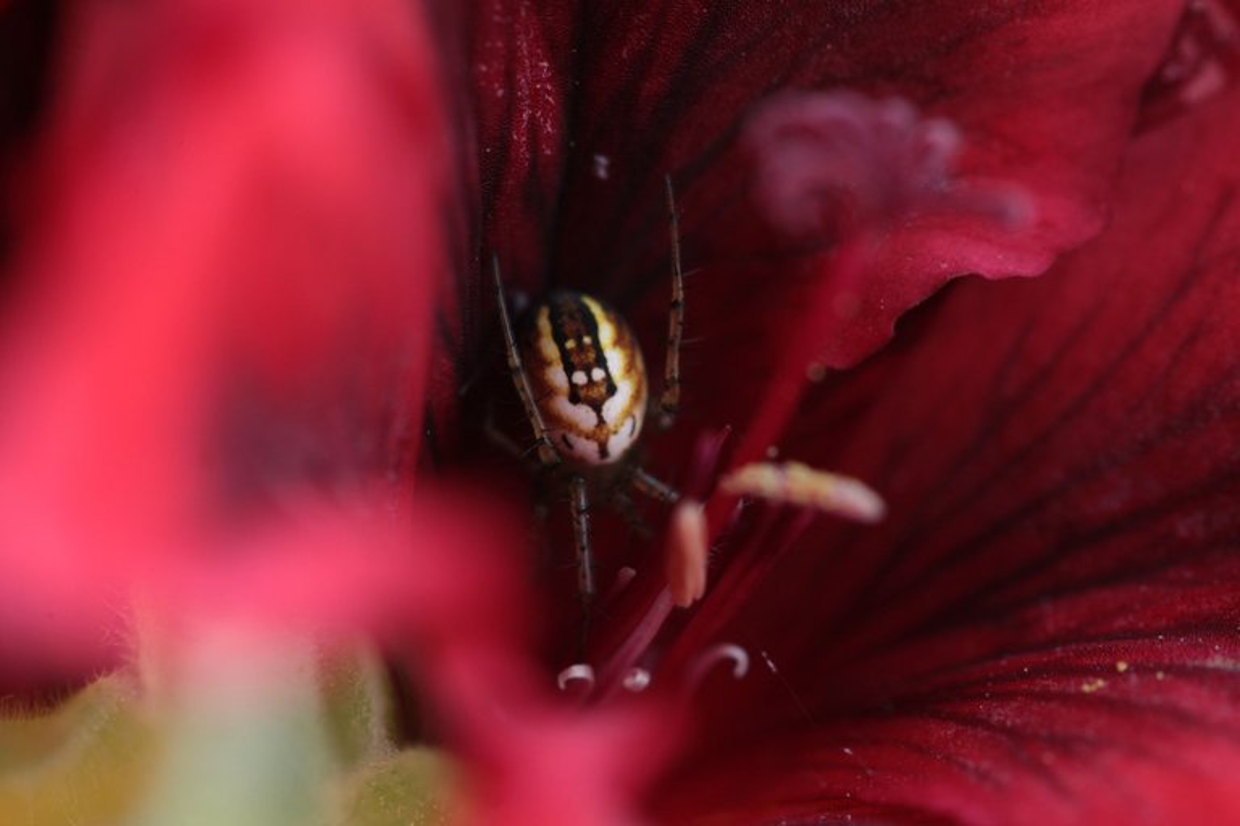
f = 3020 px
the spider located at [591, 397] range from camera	7 cm
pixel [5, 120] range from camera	7 cm
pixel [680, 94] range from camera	7 cm
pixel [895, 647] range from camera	8 cm
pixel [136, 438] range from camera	6 cm
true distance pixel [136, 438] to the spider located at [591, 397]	2 cm
